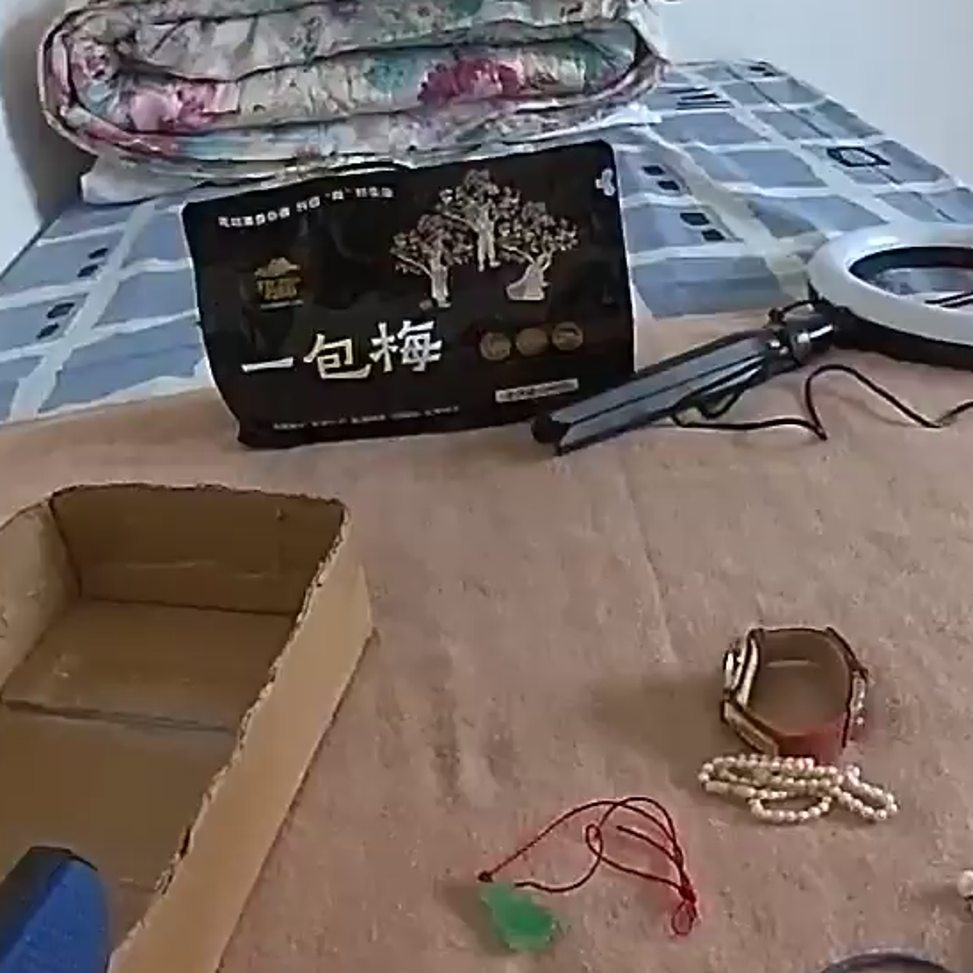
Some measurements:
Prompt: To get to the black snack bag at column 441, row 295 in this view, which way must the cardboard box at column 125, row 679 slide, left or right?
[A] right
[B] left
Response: A

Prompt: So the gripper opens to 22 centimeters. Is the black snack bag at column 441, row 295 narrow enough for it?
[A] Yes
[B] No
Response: A

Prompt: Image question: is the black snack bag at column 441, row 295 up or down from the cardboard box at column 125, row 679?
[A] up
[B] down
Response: A

